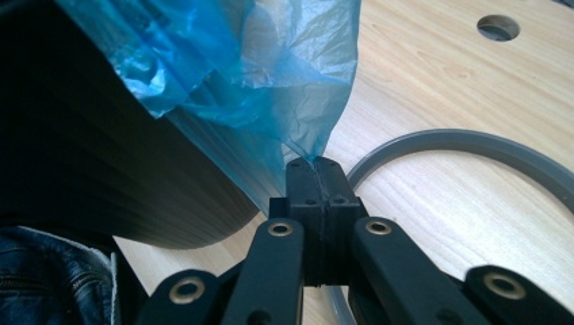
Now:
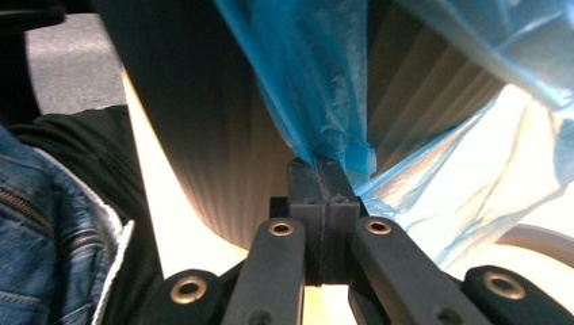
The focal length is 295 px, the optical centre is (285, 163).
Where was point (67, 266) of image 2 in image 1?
[75, 306]
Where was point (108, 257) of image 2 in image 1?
[109, 286]
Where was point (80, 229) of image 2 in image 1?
[74, 276]
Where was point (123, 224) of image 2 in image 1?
[109, 257]
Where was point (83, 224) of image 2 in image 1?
[75, 271]
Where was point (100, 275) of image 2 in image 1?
[106, 301]
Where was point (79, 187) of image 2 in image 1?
[64, 243]
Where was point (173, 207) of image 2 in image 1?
hidden
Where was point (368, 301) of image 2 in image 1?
on the gripper
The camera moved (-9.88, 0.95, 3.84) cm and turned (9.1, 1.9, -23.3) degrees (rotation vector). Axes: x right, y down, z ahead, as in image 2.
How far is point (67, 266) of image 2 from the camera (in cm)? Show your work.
Same point in image 1: (75, 306)
Lens distortion: small
With the camera's turn undone = (75, 306) rotated by (-9.1, -1.9, 23.3) degrees = (-9, 262)
Shift in x = -9 - 67 = -76 px
Pixels from centre = -9 - 285 = -294 px
Depth = (focal length * move right - pixels from centre * move ahead) / shift = (295 * (-9.88) - (-294) * 3.84) / (-76) = (-2914.6 - (-1128.96)) / (-76) = -1785.64 / (-76) = 23.5 cm
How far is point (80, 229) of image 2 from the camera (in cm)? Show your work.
Same point in image 1: (74, 276)
Lens distortion: small
With the camera's turn undone = (74, 276) rotated by (-9.1, -1.9, 23.3) degrees = (8, 230)
Shift in x = 8 - 80 = -72 px
Pixels from centre = 8 - 285 = -277 px
Depth = (focal length * move right - pixels from centre * move ahead) / shift = (295 * (-9.88) - (-277) * 3.84) / (-72) = (-2914.6 - (-1063.68)) / (-72) = -1850.92 / (-72) = 25.7 cm
